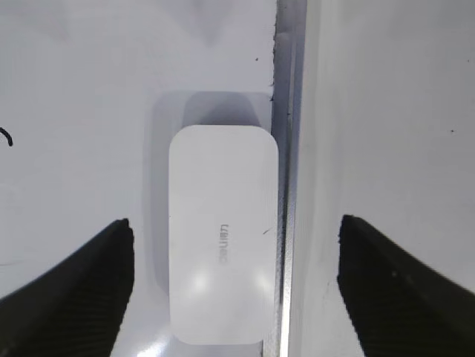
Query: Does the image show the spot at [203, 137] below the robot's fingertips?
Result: no
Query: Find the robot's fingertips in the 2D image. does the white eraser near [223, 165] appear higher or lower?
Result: higher
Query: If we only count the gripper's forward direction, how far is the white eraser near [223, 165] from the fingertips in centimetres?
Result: 8.7 cm
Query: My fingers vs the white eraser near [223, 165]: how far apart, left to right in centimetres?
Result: 0.5 cm to the left
